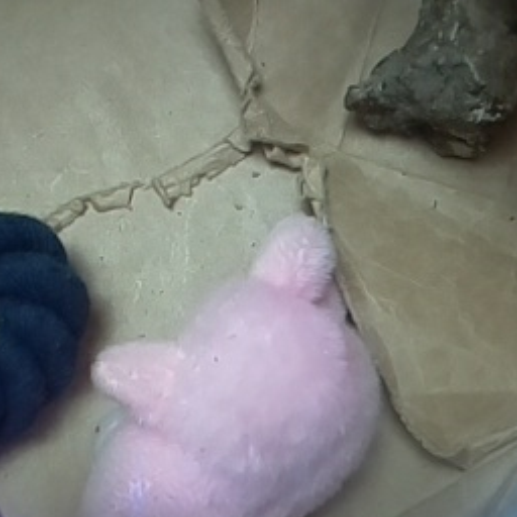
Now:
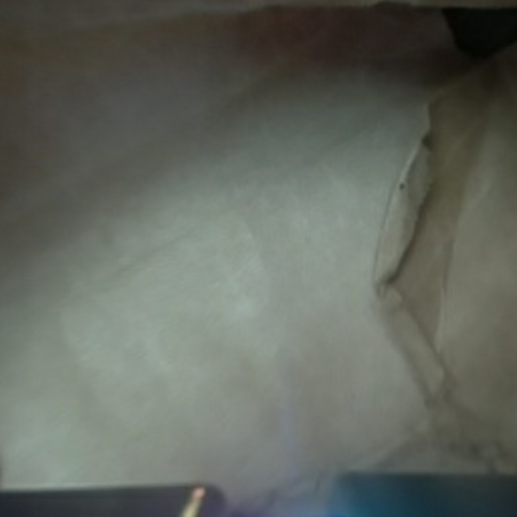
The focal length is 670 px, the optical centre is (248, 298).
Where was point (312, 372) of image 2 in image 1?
[130, 88]
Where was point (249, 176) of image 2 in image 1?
out of view
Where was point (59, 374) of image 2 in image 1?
out of view
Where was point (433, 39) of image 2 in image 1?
out of view
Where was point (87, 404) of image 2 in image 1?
out of view
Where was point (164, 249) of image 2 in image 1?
out of view
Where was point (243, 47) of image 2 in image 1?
out of view
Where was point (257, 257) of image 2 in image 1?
out of view
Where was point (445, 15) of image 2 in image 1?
out of view
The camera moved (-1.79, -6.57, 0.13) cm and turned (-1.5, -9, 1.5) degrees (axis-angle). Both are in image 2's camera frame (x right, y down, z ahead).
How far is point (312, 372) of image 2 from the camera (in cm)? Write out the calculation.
In image 1: (130, 88)
Lens distortion: small
Corrected for the turn = (130, 88) rotated by (1.5, 9, -1.5) degrees = (230, 74)
Disparity in y = 74 - 372 = -298 px
Pixels from centre = 74 - 298 = -224 px
Depth = (focal length * move down - pixels from centre * move ahead) / disparity = (670 * (-6.57) - (-224) * 0.13) / (-298) = (-4401.9 - (-29.12)) / (-298) = -4372.78 / (-298) = 14.7 cm
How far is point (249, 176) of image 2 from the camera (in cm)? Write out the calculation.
In image 1: out of view, so can't triangulate
Estimated depth: about 14.8 cm
